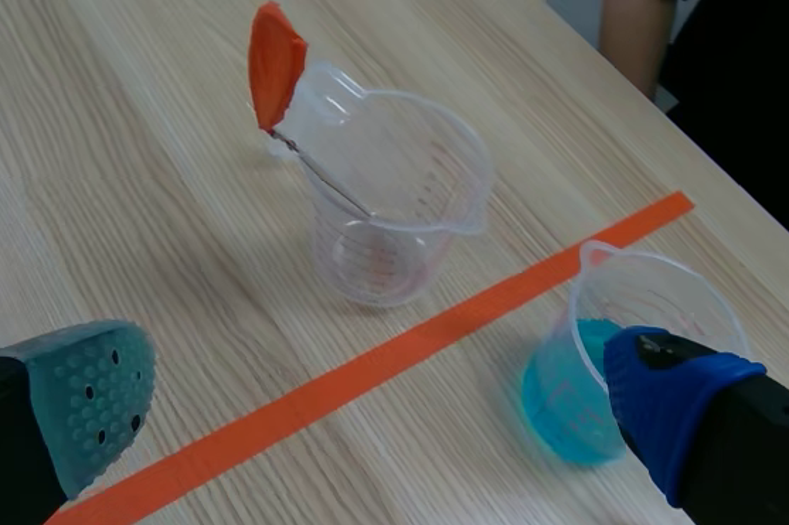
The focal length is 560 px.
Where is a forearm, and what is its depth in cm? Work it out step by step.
Pixel: (635, 34)
Edge pixels: (600, 38), (666, 47)
Span in pixels = √((666 − 600)² + (47 − 38)²) = 67 px
True span ≈ 7.7 cm
Depth = focal length × true span / span in pixels = 560 × 7.7 / 67 = 64.4 cm
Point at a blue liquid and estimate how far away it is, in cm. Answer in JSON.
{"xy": [565, 405], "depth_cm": 26.3}
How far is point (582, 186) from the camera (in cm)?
41.7
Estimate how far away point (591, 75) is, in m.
0.492
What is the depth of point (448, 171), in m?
0.305
